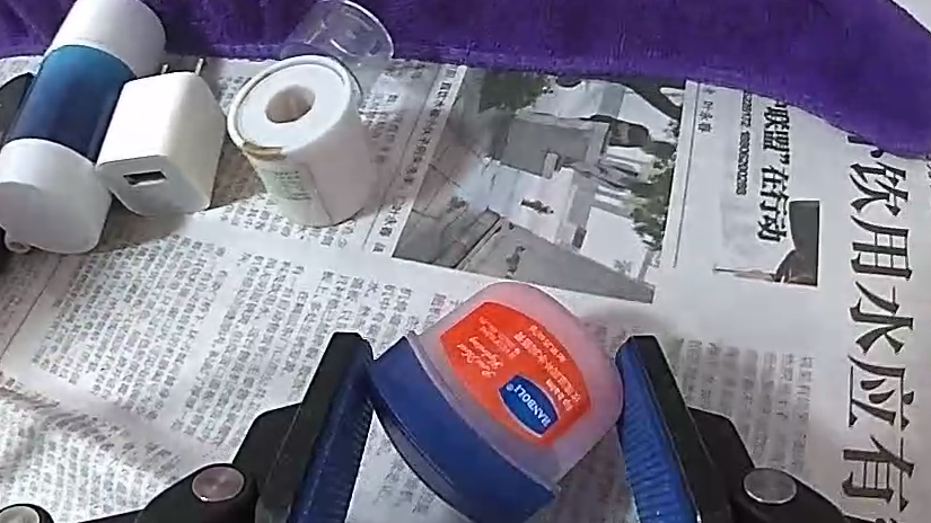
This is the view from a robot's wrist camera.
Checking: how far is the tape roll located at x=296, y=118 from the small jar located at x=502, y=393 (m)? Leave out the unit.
0.088
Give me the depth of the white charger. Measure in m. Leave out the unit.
0.158
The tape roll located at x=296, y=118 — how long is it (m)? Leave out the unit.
0.041
